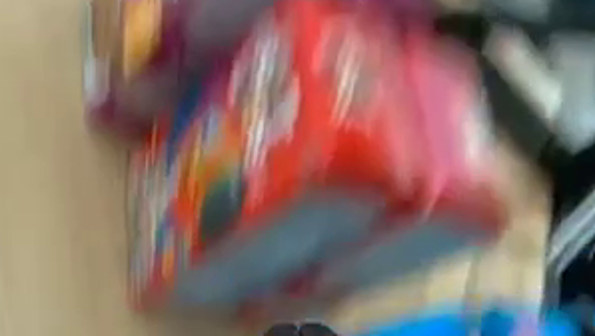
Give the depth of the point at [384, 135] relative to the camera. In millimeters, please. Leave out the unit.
208
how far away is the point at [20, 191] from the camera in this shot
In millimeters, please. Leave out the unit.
253
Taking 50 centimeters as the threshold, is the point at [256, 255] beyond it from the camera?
No.
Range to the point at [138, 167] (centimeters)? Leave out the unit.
29.3
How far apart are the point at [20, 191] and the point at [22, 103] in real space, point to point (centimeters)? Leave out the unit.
4.2
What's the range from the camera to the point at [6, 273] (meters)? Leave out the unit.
0.233
